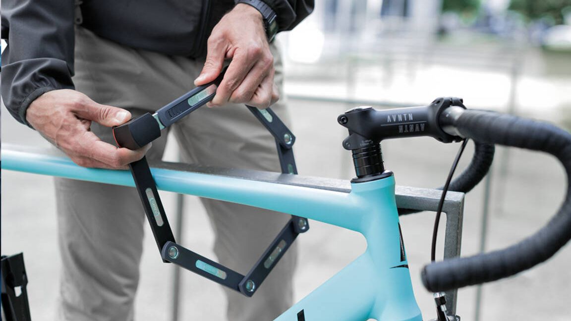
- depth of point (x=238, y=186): 100.7 cm
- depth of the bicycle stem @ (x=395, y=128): 89.3 cm
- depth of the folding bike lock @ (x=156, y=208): 101.9 cm
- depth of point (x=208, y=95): 99.9 cm
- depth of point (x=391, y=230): 92.7 cm
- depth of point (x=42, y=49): 106.8 cm
